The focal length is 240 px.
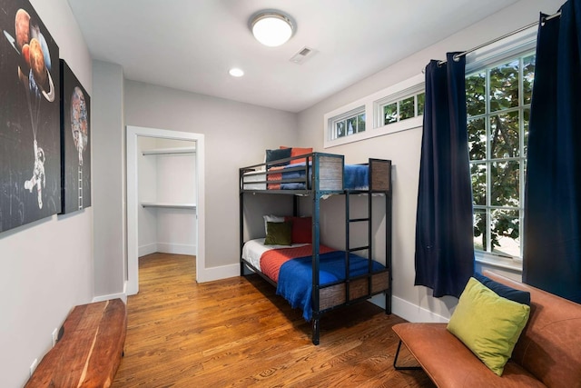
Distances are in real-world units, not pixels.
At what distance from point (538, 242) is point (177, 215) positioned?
5191mm

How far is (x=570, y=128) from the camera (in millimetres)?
1358

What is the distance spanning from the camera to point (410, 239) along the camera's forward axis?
2.42 metres

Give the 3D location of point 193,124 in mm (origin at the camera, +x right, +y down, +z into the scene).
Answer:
(-1358, -969, 3357)

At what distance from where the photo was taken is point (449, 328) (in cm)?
156

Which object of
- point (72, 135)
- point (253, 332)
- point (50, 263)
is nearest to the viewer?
point (50, 263)

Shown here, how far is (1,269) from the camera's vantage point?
92 cm

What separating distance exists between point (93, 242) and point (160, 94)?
1.97 metres

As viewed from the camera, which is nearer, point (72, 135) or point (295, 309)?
point (72, 135)

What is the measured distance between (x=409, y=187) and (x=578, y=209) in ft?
3.78

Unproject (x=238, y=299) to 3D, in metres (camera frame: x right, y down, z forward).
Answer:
(-0.63, 1.28, 2.90)

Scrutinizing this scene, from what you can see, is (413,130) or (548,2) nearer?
(548,2)

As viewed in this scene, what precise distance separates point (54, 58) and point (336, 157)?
79.6 inches

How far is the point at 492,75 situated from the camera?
1929 millimetres

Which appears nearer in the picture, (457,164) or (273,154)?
(457,164)

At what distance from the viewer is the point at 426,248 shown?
2.15 m

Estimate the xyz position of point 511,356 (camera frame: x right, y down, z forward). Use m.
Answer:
(1.25, 0.92, 1.36)

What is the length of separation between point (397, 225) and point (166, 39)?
286 cm

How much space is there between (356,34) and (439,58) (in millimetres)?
804

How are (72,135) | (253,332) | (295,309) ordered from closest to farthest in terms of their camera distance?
(72,135), (253,332), (295,309)

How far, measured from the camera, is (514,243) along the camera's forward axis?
182 cm

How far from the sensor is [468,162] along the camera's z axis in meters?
1.87

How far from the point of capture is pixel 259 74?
2812mm
